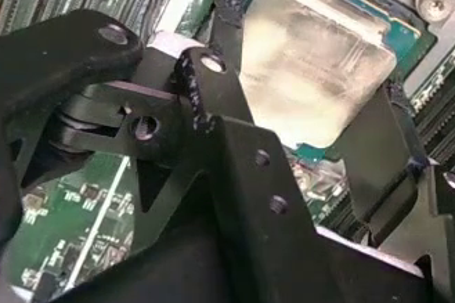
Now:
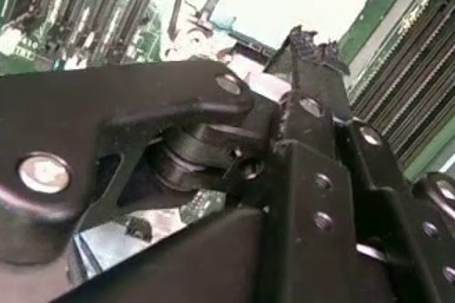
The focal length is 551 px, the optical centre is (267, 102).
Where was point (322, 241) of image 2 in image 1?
on the gripper
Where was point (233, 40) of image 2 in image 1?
hidden
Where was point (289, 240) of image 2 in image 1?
on the gripper
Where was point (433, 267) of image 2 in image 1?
on the gripper
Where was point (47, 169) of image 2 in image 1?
on the gripper
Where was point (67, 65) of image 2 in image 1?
hidden
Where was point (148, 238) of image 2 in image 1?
out of view
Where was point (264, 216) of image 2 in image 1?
on the gripper
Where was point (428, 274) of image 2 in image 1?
on the gripper
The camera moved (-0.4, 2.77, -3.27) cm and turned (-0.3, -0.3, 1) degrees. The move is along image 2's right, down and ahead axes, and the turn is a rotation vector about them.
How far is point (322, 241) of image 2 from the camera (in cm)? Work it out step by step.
In image 1: it moves with the camera, so can't triangulate
Depth by eye ≈ 7.8 cm
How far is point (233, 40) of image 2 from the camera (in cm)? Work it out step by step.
In image 1: hidden, so can't triangulate
Depth by eye ≈ 19.8 cm
